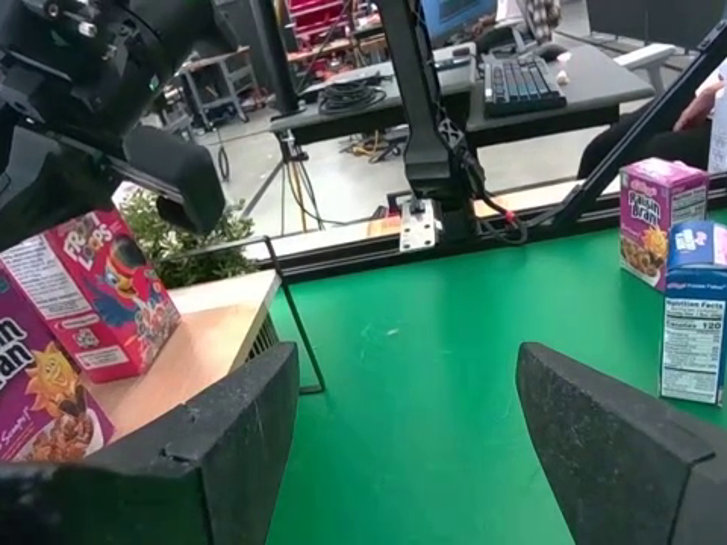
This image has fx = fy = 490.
Operator: Still short of the pink Raisin Bran box at column 661, row 186 after the jaws advance 20 cm straight ahead? Return a boolean.
Robot: True
Operator: State the lateral offset of the pink Raisin Bran box at column 661, row 186 with respect to the gripper tips. Tell me briefly.
Robot: From here, 26.6 cm to the right.
